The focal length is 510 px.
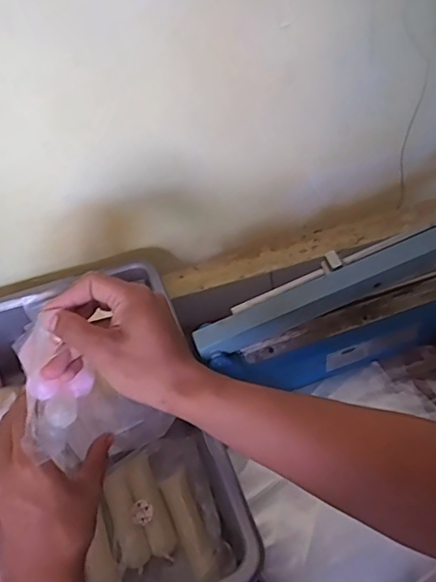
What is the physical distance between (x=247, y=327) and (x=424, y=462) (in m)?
0.255

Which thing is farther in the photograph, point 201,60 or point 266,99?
point 266,99

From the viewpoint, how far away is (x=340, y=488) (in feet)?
1.256

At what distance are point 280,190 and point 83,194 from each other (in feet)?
0.822

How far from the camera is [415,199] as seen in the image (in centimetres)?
74.3

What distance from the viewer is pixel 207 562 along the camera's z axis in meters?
0.507

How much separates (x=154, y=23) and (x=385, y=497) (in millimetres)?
443

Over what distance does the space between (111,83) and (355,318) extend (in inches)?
14.50

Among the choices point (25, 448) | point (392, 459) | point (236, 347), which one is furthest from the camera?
point (236, 347)

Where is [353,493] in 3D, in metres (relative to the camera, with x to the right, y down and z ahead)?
(0.101, 0.150, 0.380)

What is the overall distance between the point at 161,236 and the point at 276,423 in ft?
1.137

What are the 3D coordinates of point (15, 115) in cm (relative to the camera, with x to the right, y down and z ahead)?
(-19.8, -17.2, 50.4)

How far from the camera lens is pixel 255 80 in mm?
551

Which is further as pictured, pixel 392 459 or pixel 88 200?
pixel 88 200

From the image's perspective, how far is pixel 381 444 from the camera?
36.4 centimetres

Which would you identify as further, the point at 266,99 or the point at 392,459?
the point at 266,99

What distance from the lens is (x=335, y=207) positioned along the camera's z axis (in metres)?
0.711

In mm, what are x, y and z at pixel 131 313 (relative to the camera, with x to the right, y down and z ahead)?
(-66, 17, 398)

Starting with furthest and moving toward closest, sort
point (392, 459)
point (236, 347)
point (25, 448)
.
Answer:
point (236, 347) → point (25, 448) → point (392, 459)

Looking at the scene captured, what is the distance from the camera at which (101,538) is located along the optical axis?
0.533 m

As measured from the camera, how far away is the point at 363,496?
37.8 cm

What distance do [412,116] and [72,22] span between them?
1.368 feet

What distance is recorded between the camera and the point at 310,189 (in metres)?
0.683
